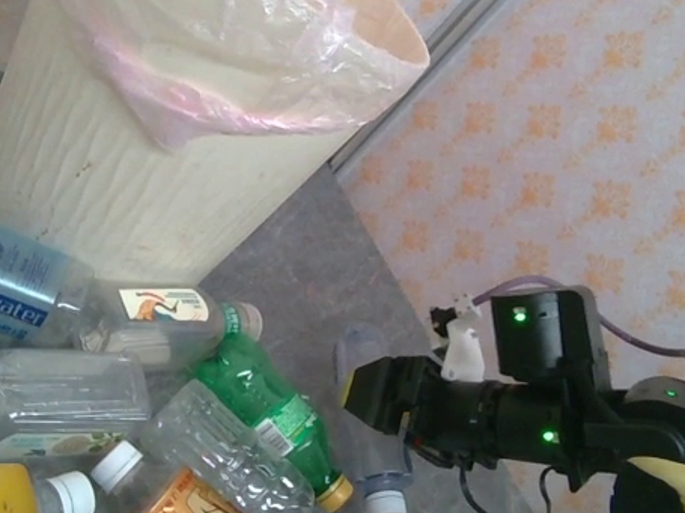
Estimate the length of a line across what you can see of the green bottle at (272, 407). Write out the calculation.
True size ≈ 15.4 cm
Edge pixels: (218, 351), (351, 489)
Apparent size = √((351 − 218)² + (489 − 351)²) = 192 px
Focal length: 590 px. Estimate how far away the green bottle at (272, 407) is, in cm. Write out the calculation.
Depth = focal length × true size ÷ apparent size = 590 × 15.4 ÷ 192 = 47.3 cm
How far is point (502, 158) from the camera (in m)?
0.834
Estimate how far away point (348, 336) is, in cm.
64.7
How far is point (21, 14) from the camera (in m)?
0.594
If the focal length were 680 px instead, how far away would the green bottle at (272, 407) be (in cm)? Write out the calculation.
Depth = focal length × true size ÷ apparent size = 680 × 15.4 ÷ 192 = 54.5 cm
